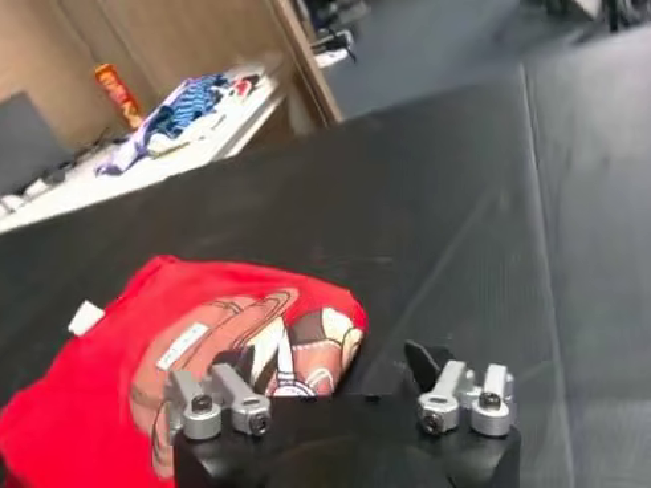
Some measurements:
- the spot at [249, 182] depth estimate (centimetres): 58
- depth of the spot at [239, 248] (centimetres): 45
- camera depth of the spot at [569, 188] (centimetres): 31
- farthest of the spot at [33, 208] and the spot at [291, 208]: spot at [33, 208]
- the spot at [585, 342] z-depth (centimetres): 22
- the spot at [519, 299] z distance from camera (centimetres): 25
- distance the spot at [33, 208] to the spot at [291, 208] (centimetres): 99
